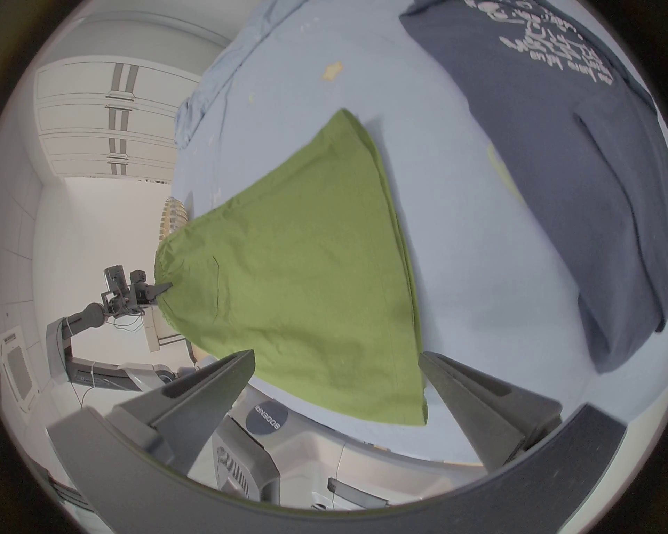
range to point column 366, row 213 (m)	0.144
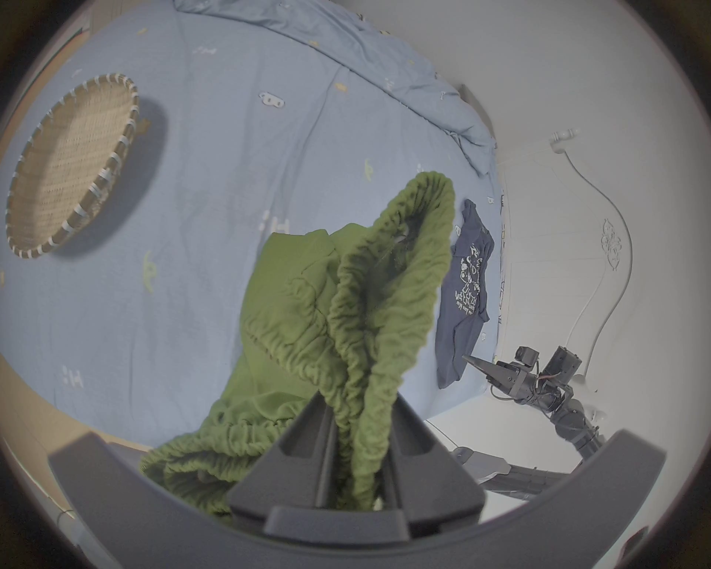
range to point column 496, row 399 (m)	0.699
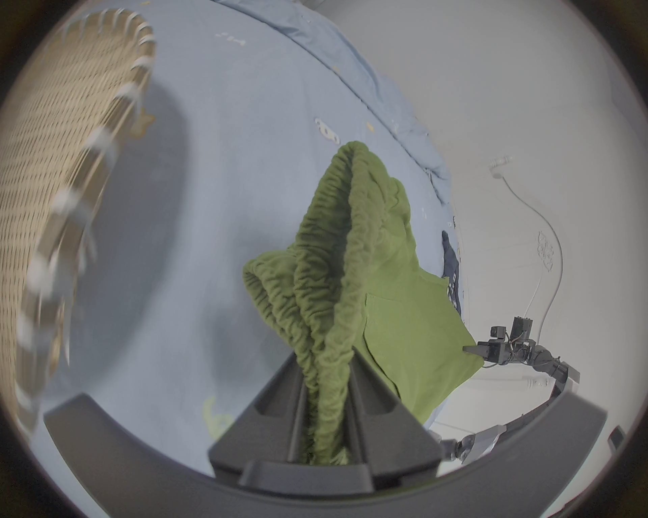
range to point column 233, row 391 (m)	0.098
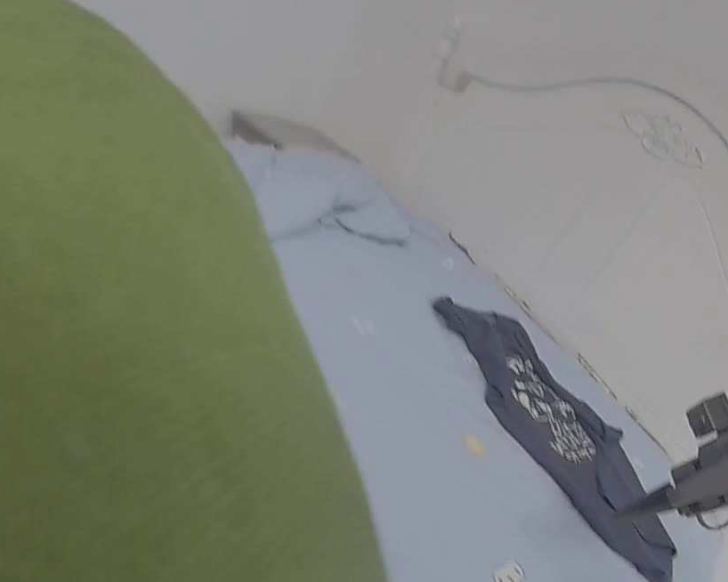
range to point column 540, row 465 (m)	0.670
